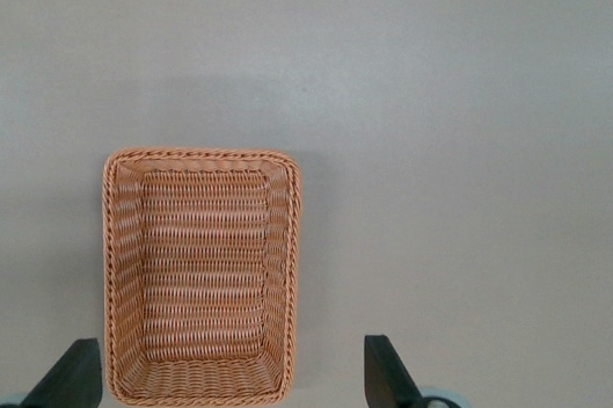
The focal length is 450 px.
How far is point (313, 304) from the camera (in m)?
0.65
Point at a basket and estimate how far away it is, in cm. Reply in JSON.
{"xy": [202, 220], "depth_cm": 61.7}
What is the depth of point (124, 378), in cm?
59.2
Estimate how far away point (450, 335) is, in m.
0.66
